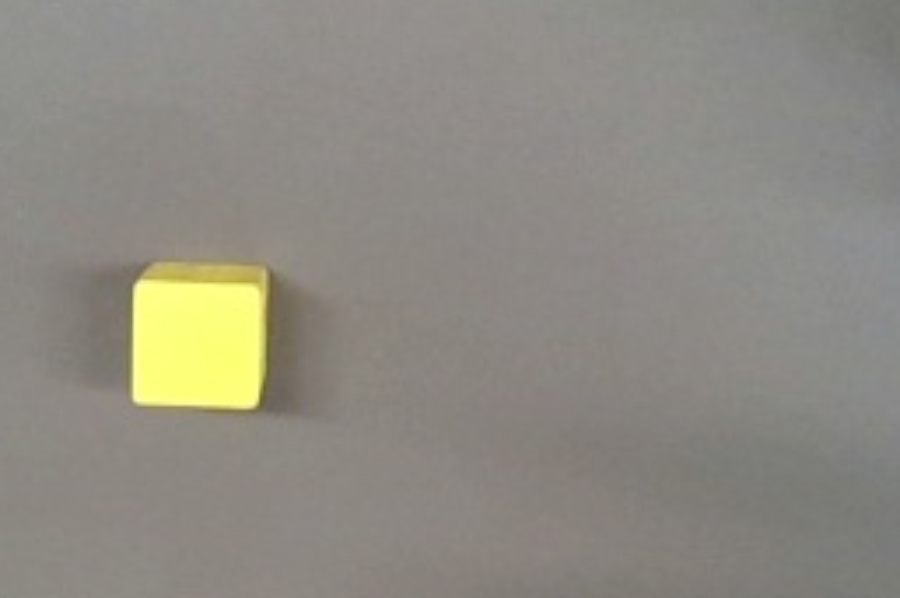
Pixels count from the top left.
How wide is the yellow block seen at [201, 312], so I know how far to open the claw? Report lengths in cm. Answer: 5.0 centimeters.
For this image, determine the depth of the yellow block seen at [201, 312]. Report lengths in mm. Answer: 518 millimeters.
